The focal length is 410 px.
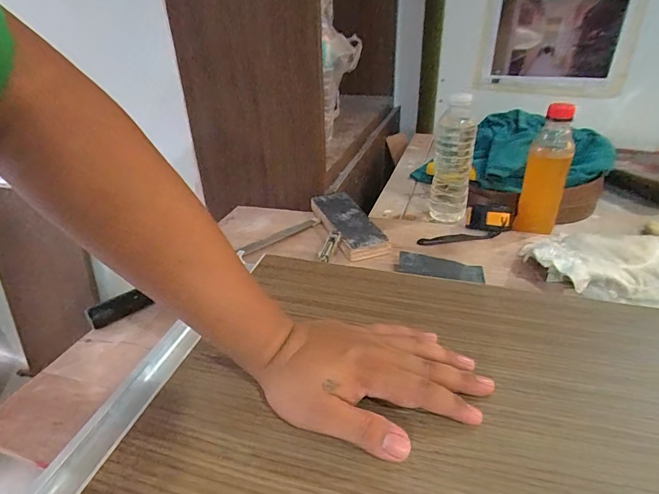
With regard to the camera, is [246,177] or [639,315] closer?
[639,315]

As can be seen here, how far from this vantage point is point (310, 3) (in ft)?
1.680

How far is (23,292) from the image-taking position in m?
1.083

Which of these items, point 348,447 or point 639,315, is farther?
point 639,315

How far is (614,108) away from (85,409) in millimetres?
1142

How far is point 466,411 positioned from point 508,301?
15.1cm

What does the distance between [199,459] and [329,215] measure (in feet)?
1.274

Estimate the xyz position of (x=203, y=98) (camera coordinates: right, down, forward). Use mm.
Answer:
(-226, -267, 737)

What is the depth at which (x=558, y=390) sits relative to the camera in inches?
12.59

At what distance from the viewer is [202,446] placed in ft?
0.965

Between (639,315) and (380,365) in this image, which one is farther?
(639,315)

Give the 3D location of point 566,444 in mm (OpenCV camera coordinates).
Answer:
(163, 136, 283)

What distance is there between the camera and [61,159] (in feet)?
0.804

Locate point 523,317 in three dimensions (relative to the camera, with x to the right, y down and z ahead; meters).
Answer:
(0.181, 0.066, 0.385)

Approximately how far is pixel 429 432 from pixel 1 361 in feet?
5.504

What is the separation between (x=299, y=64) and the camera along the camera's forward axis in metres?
0.599

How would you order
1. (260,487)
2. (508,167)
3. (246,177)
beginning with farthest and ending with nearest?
(246,177), (508,167), (260,487)

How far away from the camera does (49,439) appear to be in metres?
0.327

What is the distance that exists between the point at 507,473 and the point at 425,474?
0.175 feet

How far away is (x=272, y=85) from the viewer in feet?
2.149

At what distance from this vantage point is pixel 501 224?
1.842ft

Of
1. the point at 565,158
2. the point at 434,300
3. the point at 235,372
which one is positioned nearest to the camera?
the point at 235,372

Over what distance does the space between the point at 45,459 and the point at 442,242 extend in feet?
1.558
